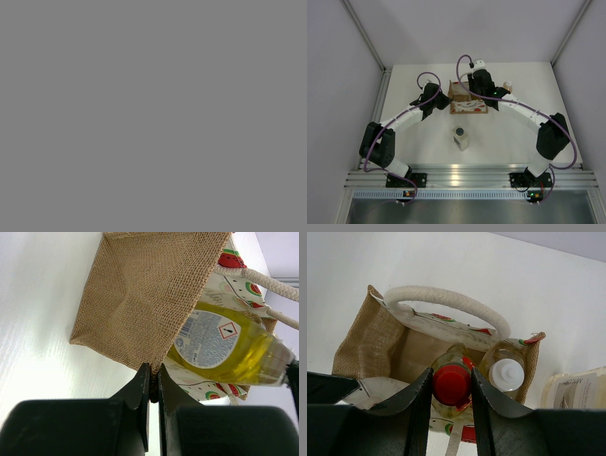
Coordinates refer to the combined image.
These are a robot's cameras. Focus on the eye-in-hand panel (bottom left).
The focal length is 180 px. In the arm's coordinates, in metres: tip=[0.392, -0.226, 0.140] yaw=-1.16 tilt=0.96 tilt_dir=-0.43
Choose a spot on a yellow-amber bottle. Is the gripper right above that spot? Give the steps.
Yellow-amber bottle: pixel (224, 348)
Spot straight below the gripper: (119, 354)
Offset right in the image ≈ 0.110 m
Offset up in the image ≈ -0.008 m (measured in the arm's xy plane; from this camera angle, the point appears above the landing spot)
Image right, in the arm's axes = (cos(yaw), sin(yaw)) = (cos(-1.16), sin(-1.16)) = (0.399, -0.917)
Image up, in the arm's axes = (-sin(yaw), cos(yaw)) = (0.917, 0.399)
Move = offset right · image right + offset up · image up = 0.110 · (0.399, -0.917) + (-0.008) · (0.917, 0.399) = (0.037, -0.104) m
New position = tip + move = (0.392, -0.226) + (0.037, -0.104) = (0.429, -0.330) m
Distance to move = √(0.037² + (-0.104)²) = 0.110 m
Lined up (within 0.02 m)? 0.110 ≥ 0.02, so no
